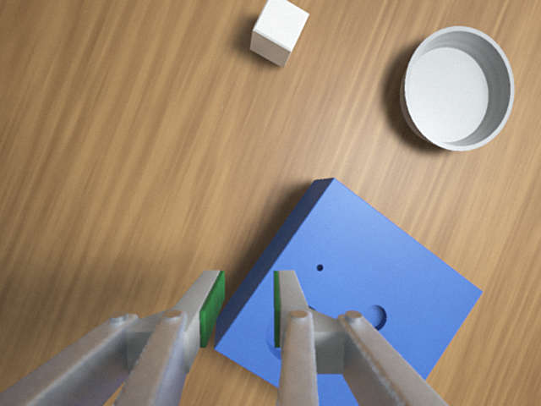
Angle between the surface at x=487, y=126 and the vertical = 22°
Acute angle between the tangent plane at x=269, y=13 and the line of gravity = 90°
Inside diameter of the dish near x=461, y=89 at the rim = 78 millimetres
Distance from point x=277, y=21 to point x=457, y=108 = 146 millimetres
